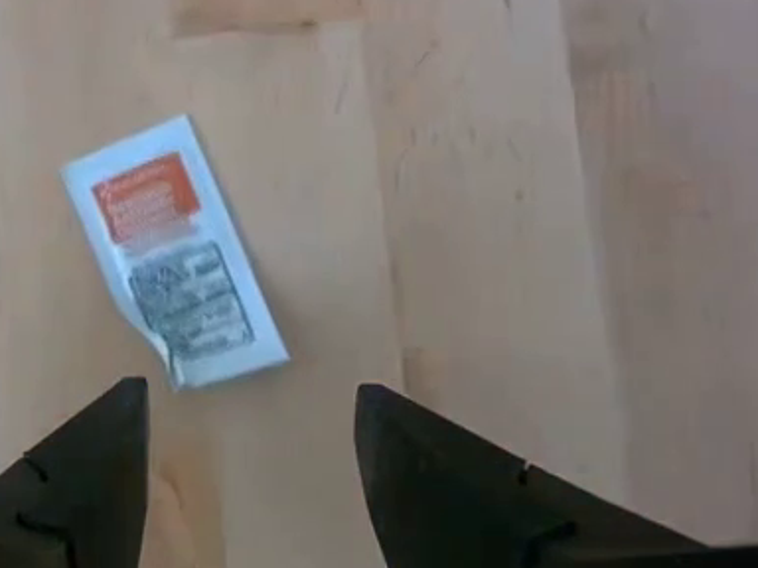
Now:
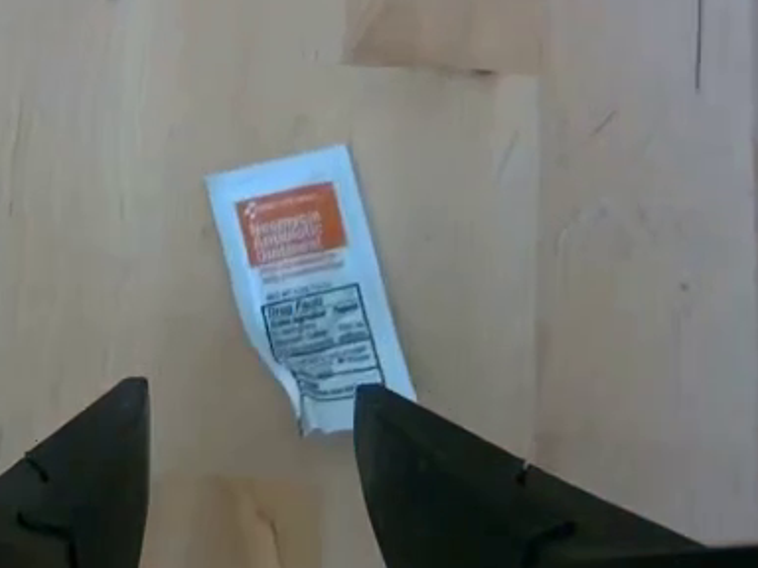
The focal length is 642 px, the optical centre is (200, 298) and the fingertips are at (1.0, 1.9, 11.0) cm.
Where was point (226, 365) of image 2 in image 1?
[102, 338]
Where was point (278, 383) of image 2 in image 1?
[151, 346]
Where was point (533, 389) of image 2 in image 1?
[394, 315]
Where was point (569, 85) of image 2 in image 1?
[388, 23]
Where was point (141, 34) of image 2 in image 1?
out of view
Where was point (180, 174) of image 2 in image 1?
[37, 169]
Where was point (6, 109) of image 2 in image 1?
out of view
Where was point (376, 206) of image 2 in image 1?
[222, 167]
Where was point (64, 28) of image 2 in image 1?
out of view
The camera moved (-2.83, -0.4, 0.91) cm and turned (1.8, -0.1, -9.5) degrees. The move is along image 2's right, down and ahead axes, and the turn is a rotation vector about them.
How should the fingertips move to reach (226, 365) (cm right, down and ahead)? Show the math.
In image 1: (102, 338)
Lens distortion: small
Without the rotation = (102, 338) rotated by (-1.8, 0.1, 9.5) degrees = (96, 342)
Parallax in x = 96 − 226 = -130 px
Pixels from centre = 96 − 200 = -104 px
Depth = (focal length × move right − pixels from centre × move ahead) ÷ parallax = (642 × (-2.83) − (-104) × 0.91) ÷ (-130) = (-1816.86 − (-94.64)) ÷ (-130) = -1722.22 ÷ (-130) = 13.2 cm
Right of the camera = (x − centre x) × depth ÷ focal length = (226 − 200) × 13.2 ÷ 642 = 0.5 cm
Down from the camera = (y − centre y) × depth ÷ focal length = (365 − 298) × 13.2 ÷ 642 = 1.4 cm
Offset = (right, down, depth) − fingertips = (0.5, 1.4, 13.2) − (1.0, 1.9, 11.0) = (-0.5, -0.5, 2.2) cm
If I closed now, would that point be between the fingertips? no
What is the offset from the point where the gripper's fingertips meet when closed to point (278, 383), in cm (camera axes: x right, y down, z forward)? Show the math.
In image 1: (151, 346)
Lens distortion: small
Without the rotation = (151, 346) rotated by (-1.8, 0.1, 9.5) degrees = (143, 358)
Parallax in x = 143 − 278 = -135 px
Pixels from centre = 143 − 200 = -57 px
Depth = (focal length × move right − pixels from centre × move ahead) ÷ parallax = (642 × (-2.83) − (-57) × 0.91) ÷ (-135) = (-1816.86 − (-51.87)) ÷ (-135) = -1764.99 ÷ (-135) = 13.1 cm
Right of the camera = (x − centre x) × depth ÷ focal length = (278 − 200) × 13.1 ÷ 642 = 1.6 cm
Down from the camera = (y − centre y) × depth ÷ focal length = (383 − 298) × 13.1 ÷ 642 = 1.7 cm
Offset = (right, down, depth) − fingertips = (1.6, 1.7, 13.1) − (1.0, 1.9, 11.0) = (0.6, -0.2, 2.1) cm
If I closed now, would that point be between the fingertips? no
